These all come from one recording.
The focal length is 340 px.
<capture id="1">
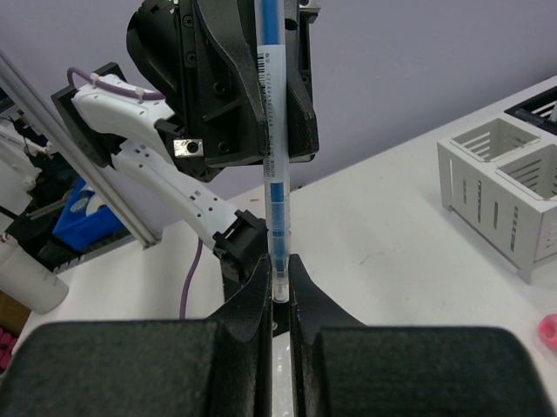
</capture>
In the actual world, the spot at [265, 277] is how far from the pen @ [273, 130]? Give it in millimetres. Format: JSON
{"result_mm": 48}

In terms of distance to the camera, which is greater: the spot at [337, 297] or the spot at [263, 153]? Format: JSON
{"result": "spot at [337, 297]"}

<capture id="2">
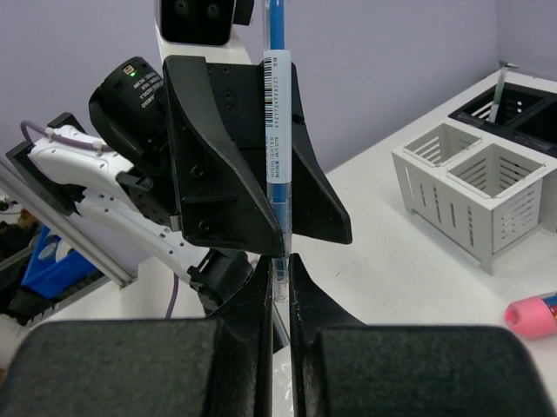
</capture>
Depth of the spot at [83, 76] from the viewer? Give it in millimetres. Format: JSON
{"result_mm": 578}

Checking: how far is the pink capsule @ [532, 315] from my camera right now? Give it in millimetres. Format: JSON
{"result_mm": 370}

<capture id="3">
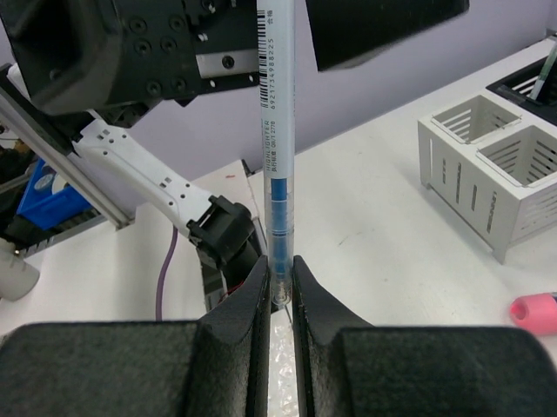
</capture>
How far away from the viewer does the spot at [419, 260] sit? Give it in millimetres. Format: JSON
{"result_mm": 485}

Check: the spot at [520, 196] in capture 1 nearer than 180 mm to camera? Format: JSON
{"result": false}

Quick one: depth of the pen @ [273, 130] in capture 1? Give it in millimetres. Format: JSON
{"result_mm": 112}

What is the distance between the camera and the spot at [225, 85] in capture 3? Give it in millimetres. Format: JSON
{"result_mm": 159}

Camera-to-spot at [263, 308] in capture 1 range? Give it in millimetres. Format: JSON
{"result_mm": 87}

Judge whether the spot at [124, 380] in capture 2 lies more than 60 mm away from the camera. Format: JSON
{"result": false}

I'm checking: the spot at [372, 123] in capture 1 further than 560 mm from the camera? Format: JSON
{"result": true}

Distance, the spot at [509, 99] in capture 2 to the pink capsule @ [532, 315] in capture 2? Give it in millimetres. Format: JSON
{"result_mm": 335}

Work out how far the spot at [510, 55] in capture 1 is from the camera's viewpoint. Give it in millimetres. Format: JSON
{"result_mm": 737}

